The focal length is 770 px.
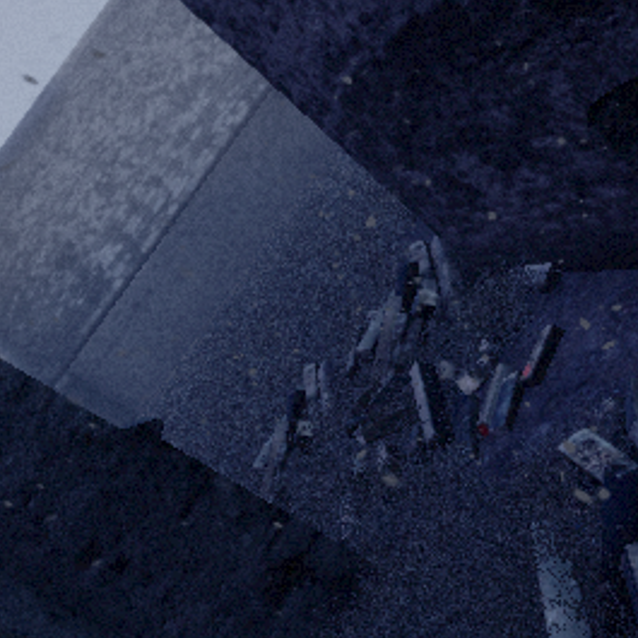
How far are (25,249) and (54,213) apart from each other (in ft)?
5.35

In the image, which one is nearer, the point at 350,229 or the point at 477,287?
the point at 477,287

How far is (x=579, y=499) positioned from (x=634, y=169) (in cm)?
211

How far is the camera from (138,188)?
27310mm

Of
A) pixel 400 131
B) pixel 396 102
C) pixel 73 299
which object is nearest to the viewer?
pixel 396 102

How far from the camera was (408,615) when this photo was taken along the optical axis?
4.75 meters

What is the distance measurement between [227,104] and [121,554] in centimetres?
2392

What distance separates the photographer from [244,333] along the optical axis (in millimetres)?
15351

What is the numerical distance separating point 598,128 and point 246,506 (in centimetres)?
319

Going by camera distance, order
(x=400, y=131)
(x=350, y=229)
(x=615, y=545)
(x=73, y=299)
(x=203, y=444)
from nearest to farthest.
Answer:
(x=615, y=545) < (x=400, y=131) < (x=203, y=444) < (x=350, y=229) < (x=73, y=299)

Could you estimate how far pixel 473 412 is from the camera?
629 centimetres

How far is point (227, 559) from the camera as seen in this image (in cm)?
496

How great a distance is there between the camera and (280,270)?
676 inches

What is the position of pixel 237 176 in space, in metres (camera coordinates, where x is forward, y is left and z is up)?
(26.77, 2.63, 4.43)

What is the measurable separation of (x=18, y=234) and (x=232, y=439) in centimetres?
2024

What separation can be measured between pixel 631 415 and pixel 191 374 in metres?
16.0

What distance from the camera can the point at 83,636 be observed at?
4.27 metres

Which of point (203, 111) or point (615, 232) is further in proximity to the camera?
point (203, 111)

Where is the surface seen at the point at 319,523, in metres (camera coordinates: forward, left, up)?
(6.83, 0.00, -1.88)

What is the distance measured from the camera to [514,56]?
4637 millimetres

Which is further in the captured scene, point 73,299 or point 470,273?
point 73,299

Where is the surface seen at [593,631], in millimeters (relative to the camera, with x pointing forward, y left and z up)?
(3298, -1267, -1438)

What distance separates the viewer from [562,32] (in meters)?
4.18
